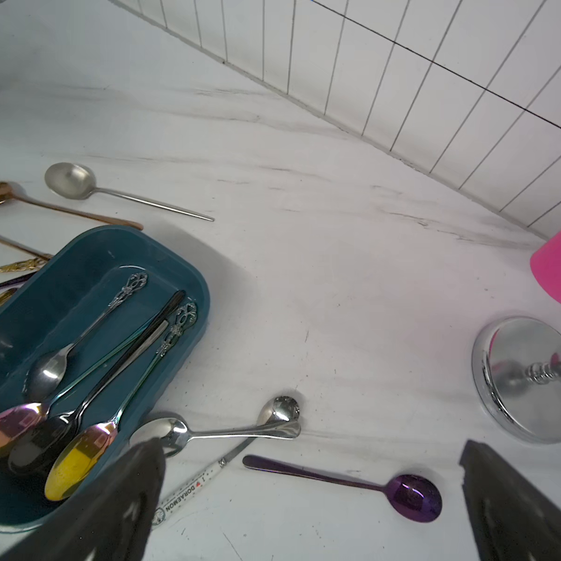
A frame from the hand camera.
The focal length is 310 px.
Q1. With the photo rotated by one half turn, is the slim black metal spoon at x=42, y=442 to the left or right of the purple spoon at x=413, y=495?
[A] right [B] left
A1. A

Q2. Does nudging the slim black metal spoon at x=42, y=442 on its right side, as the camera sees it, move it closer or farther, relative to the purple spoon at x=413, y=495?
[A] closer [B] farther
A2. B

